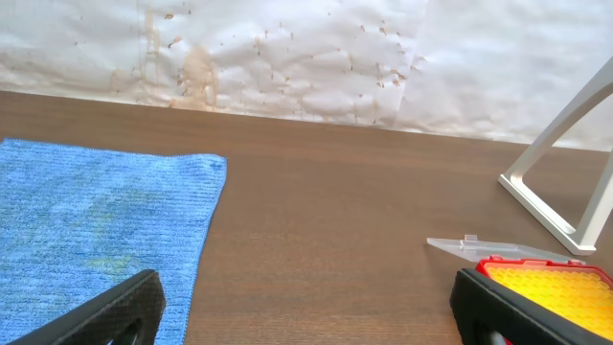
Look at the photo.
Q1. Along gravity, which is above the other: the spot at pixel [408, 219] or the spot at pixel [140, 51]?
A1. the spot at pixel [140, 51]

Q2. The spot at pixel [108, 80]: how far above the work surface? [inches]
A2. around 1.5 in

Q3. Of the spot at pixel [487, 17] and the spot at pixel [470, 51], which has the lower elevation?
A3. the spot at pixel [470, 51]

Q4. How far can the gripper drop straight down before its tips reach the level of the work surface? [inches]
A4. around 6.5 in

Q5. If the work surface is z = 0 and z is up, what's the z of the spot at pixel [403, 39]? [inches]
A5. around 6.7 in

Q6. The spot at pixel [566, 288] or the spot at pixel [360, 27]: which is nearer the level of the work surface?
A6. the spot at pixel [566, 288]

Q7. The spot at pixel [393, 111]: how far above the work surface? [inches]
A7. around 1.5 in

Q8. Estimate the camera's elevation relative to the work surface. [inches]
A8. around 9.7 in

